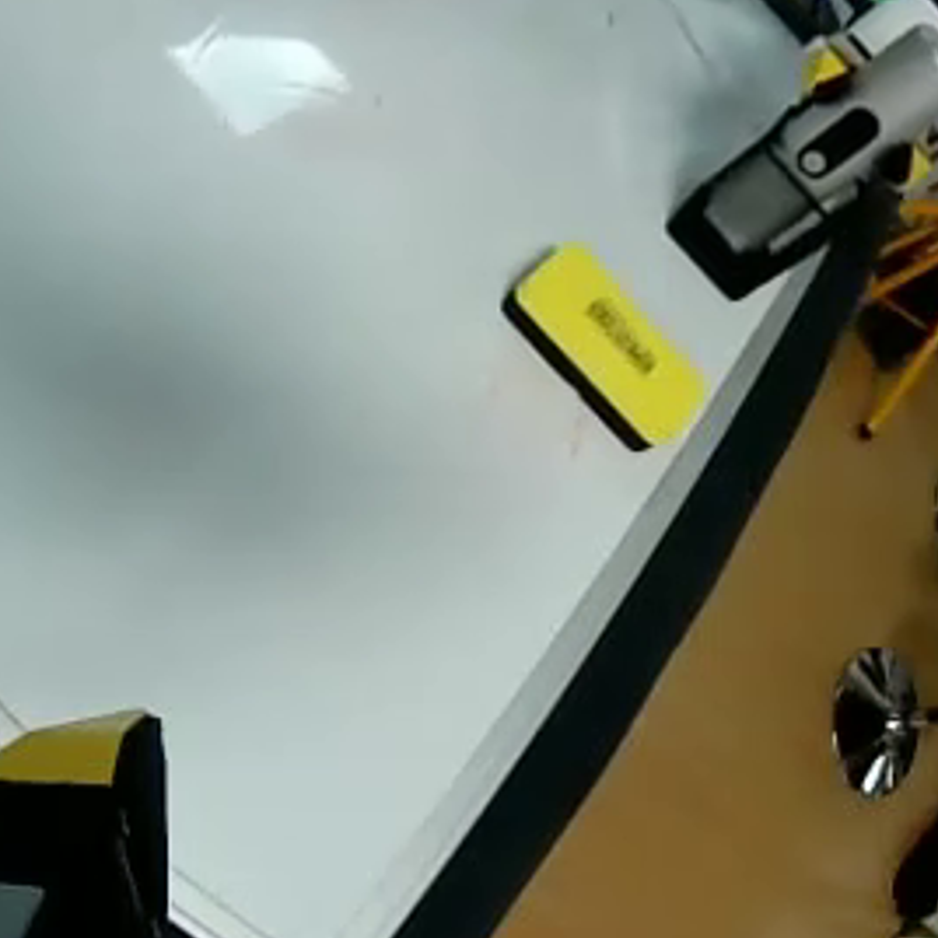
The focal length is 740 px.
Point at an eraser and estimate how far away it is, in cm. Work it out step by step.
Location: (607, 344)
Opposite edges: (533, 266), (684, 431)
Size in pixels = sqrt((684 - 533)^2 + (431 - 266)^2) = 224 px
Actual size ≈ 11.4 cm
Depth = focal length * actual size / size in pixels = 740 * 11.4 / 224 = 37.7 cm
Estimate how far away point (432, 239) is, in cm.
36.2
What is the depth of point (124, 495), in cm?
24.0
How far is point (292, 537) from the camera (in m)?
0.274
